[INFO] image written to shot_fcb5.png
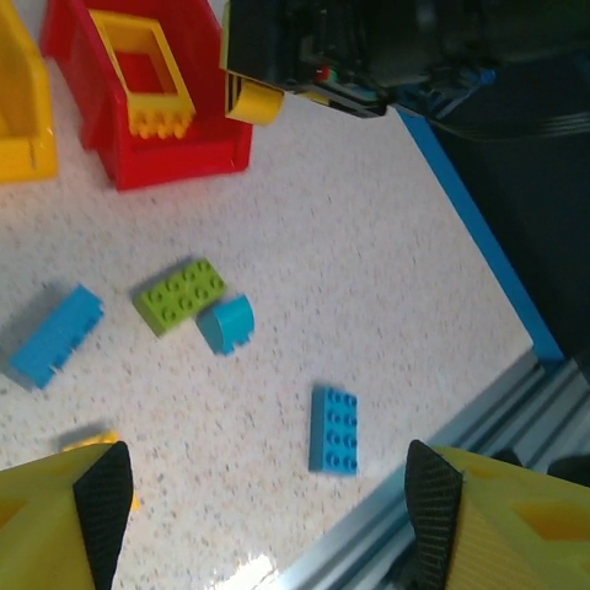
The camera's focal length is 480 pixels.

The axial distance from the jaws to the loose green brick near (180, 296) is 237 millimeters.
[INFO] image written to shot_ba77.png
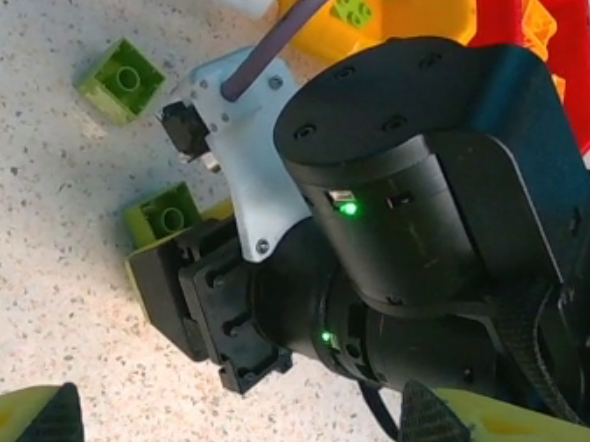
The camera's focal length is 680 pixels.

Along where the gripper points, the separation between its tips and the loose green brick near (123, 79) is 270 millimeters.
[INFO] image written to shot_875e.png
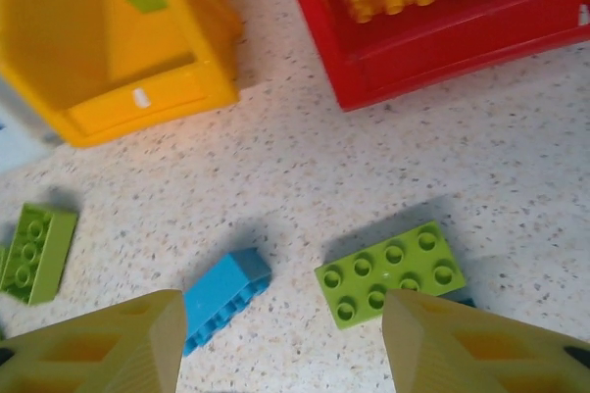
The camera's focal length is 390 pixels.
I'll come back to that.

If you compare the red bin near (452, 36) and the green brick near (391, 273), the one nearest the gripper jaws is the green brick.
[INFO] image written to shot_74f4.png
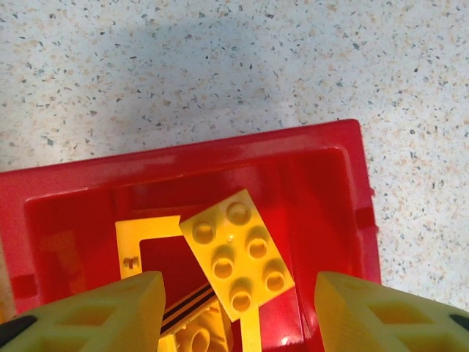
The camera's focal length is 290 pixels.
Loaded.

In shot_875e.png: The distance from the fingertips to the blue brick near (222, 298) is 111 millimeters.
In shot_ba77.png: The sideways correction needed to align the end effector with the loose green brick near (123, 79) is 64 millimeters to the left.
